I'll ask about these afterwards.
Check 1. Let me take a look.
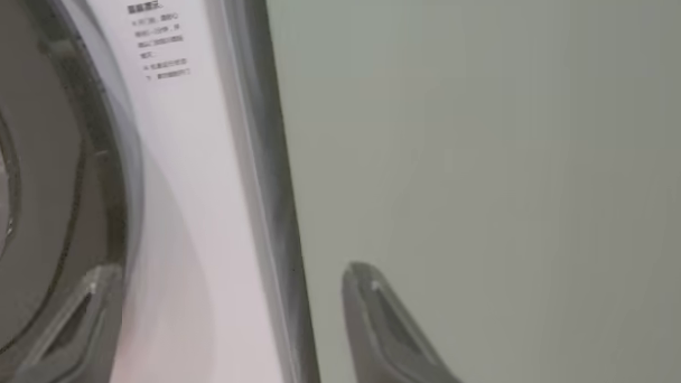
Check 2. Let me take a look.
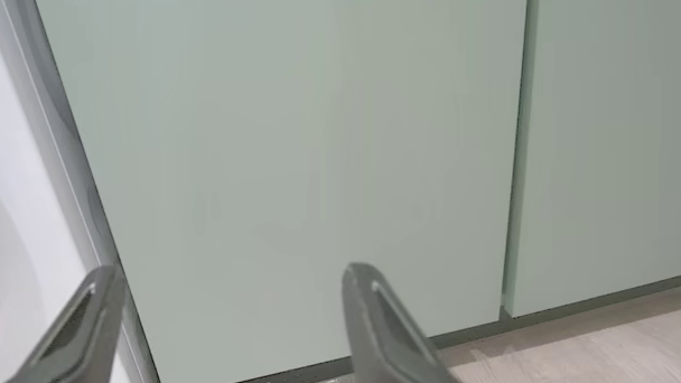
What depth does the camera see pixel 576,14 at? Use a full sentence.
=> Pixel 576,14 appears at a camera distance of 56.9 centimetres.
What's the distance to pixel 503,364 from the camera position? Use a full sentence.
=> In this image, the depth of pixel 503,364 is roughly 76.8 centimetres.
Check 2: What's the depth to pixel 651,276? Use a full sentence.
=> The range from the camera to pixel 651,276 is 75.9 centimetres.
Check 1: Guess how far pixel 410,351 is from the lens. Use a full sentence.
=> Measured from the camera, pixel 410,351 is 8.5 centimetres away.
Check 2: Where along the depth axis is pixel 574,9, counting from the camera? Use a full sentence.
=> The depth of pixel 574,9 is 56.7 centimetres.
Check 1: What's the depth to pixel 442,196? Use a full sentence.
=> Pixel 442,196 lies at roughly 42.0 centimetres from the camera.
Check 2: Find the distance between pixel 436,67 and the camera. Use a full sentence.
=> The camera is separated from pixel 436,67 by 54.4 centimetres.
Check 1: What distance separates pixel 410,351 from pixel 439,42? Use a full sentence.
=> The straight-line distance between pixel 410,351 and pixel 439,42 is 31.1 centimetres.
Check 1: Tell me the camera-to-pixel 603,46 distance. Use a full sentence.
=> From the lens, pixel 603,46 is about 38.1 centimetres away.
